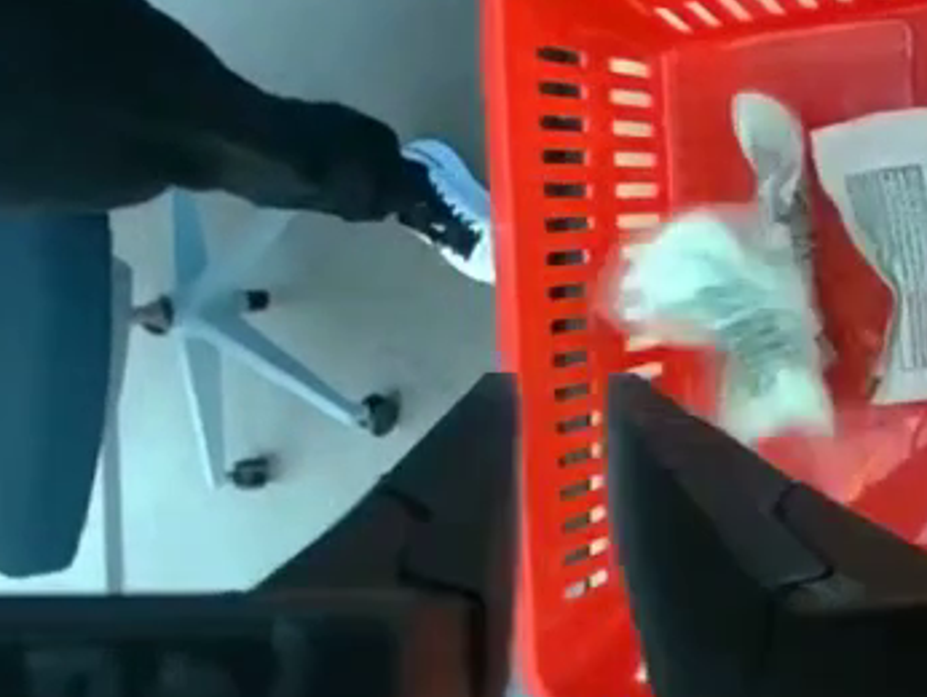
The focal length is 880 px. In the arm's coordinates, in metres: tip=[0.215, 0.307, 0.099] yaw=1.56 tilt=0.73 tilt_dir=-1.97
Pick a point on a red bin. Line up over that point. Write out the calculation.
Red bin: at (529, 143)
Going straight down, the gripper lands at: (841, 324)
Gap right in the image: about -0.047 m
Gap up in the image: about 0.036 m
Image right, in the arm's axes = (cos(yaw), sin(yaw)) = (cos(1.56), sin(1.56)) = (0.011, 1.000)
Image up, in the arm's axes = (-sin(yaw), cos(yaw)) = (-1.000, 0.011)
Move = gap right * image right + gap up * image up = -0.047 * (0.011, 1.000) + 0.036 * (-1.000, 0.011) = (-0.037, -0.047) m
Goal = tip + move = (0.215, 0.307) + (-0.037, -0.047) = (0.178, 0.260) m
Distance to move = sqrt((-0.037)^2 + (-0.047)^2) = 0.060 m
Already lined up (within 0.02 m)? 0.060 >= 0.02, so no
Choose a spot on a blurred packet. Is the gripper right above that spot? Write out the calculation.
Blurred packet: at (716, 314)
Going straight down, the gripper lands at: (841, 324)
Gap right in the image: about -0.024 m
Gap up in the image: about 0.001 m
Image right, in the arm's axes = (cos(yaw), sin(yaw)) = (cos(1.56), sin(1.56)) = (0.011, 1.000)
Image up, in the arm's axes = (-sin(yaw), cos(yaw)) = (-1.000, 0.011)
Move = gap right * image right + gap up * image up = -0.024 * (0.011, 1.000) + 0.001 * (-1.000, 0.011) = (-0.001, -0.024) m
Goal = tip + move = (0.215, 0.307) + (-0.001, -0.024) = (0.214, 0.283) m
Distance to move = sqrt((-0.001)^2 + (-0.024)^2) = 0.024 m
Lined up (within 0.02 m)? 0.024 >= 0.02, so no
